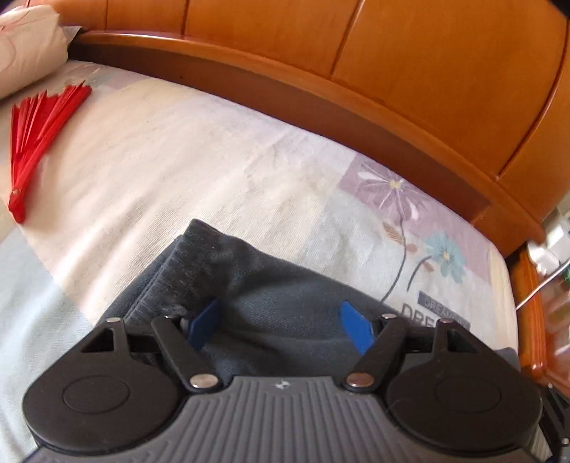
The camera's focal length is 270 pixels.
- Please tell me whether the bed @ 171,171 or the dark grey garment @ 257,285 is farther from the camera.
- The bed.
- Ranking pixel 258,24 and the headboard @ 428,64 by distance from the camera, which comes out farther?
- Pixel 258,24.
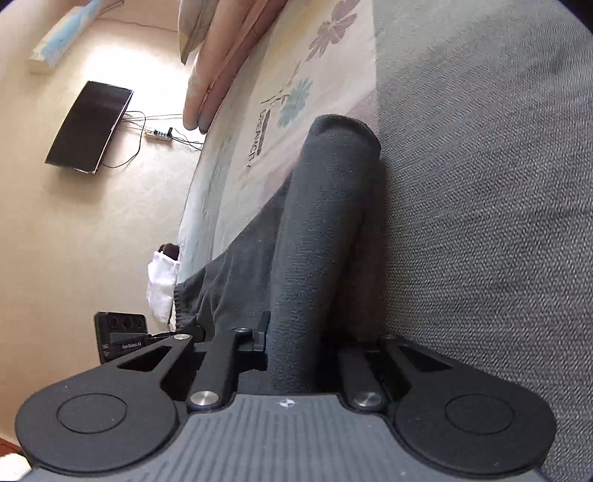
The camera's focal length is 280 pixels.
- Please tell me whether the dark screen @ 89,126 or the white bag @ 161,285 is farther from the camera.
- The dark screen.
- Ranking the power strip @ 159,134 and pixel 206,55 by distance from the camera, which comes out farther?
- The power strip @ 159,134.
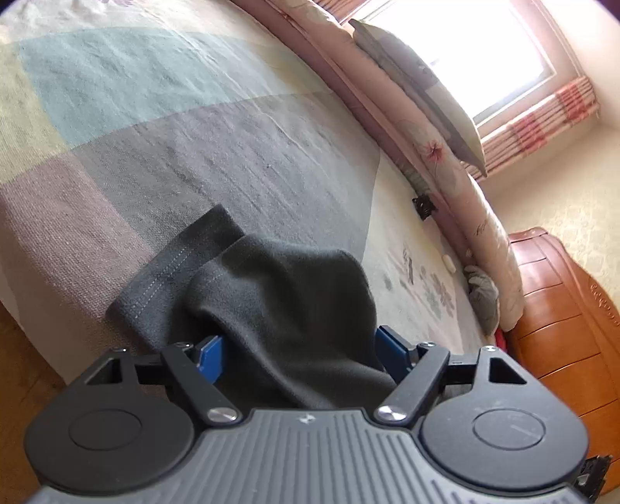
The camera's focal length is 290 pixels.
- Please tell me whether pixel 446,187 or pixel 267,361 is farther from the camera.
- Pixel 446,187.
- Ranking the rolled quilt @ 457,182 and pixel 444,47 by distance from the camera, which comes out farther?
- Pixel 444,47.
